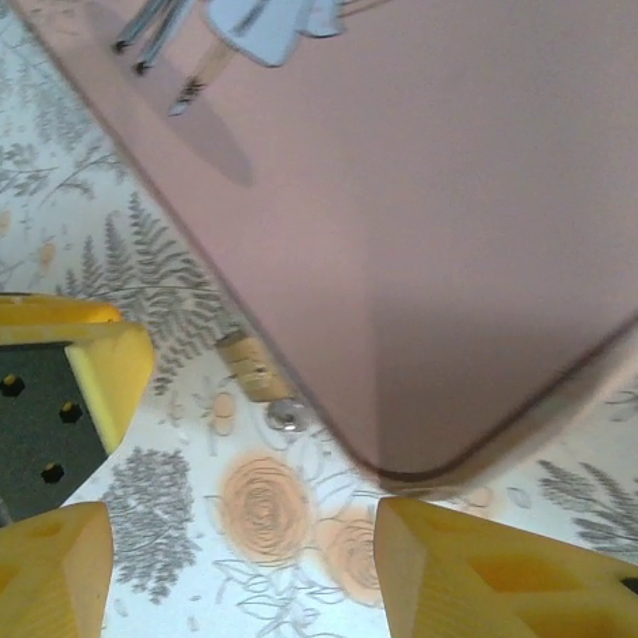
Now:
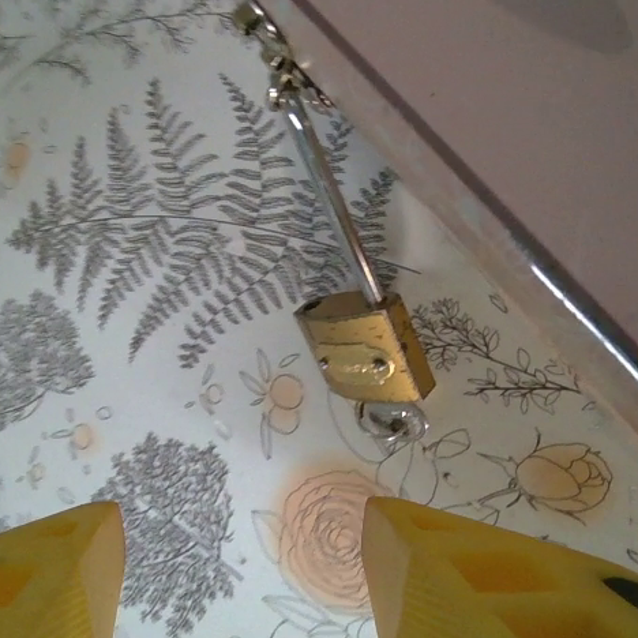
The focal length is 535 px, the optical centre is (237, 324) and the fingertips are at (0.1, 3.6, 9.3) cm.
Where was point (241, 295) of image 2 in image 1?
[193, 338]
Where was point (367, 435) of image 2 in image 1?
[274, 430]
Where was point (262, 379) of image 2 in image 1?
[208, 398]
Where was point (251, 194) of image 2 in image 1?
[197, 266]
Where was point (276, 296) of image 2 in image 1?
[214, 336]
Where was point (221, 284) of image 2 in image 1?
[180, 332]
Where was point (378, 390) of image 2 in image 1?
[269, 391]
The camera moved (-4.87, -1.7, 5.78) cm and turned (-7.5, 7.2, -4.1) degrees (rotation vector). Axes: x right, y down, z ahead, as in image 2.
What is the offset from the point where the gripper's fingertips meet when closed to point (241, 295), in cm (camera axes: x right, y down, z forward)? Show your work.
In image 1: (193, 338)
Lens distortion: small
Without the rotation = (193, 338) rotated by (7.5, -7.2, 4.1) degrees = (125, 262)
Parallax in x = 125 - 241 = -116 px
Pixels from centre = 125 - 237 = -112 px
Depth = (focal length * move right - pixels from centre * move ahead) / parallax = (535 * (-4.87) - (-112) * 5.78) / (-116) = (-2605.45 - (-647.36)) / (-116) = -1958.09 / (-116) = 16.9 cm
Right of the camera = (x - centre x) * depth / focal length = (241 - 237) * 16.9 / 535 = 0.1 cm
Down from the camera = (y - centre y) * depth / focal length = (295 - 324) * 16.9 / 535 = -0.9 cm
From the fingertips = (right, down, depth) - fingertips = (0.1, -0.9, 16.9) - (0.1, 3.6, 9.3) = (0.0, -4.5, 7.6) cm
Is that point where the fingertips would close? no
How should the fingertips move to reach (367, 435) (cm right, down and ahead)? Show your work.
In image 1: (274, 430)
Lens distortion: small
Without the rotation = (274, 430) rotated by (7.5, -7.2, 4.1) degrees = (202, 359)
Parallax in x = 202 - 367 = -165 px
Pixels from centre = 202 - 237 = -35 px
Depth = (focal length * move right - pixels from centre * move ahead) / parallax = (535 * (-4.87) - (-35) * 5.78) / (-165) = (-2605.45 - (-202.3)) / (-165) = -2403.15 / (-165) = 14.6 cm
Right of the camera = (x - centre x) * depth / focal length = (367 - 237) * 14.6 / 535 = 3.5 cm
Down from the camera = (y - centre y) * depth / focal length = (435 - 324) * 14.6 / 535 = 3.0 cm
From the fingertips = (right, down, depth) - fingertips = (3.5, 3.0, 14.6) - (0.1, 3.6, 9.3) = (3.4, -0.6, 5.3) cm
Is that point where the fingertips would close? no
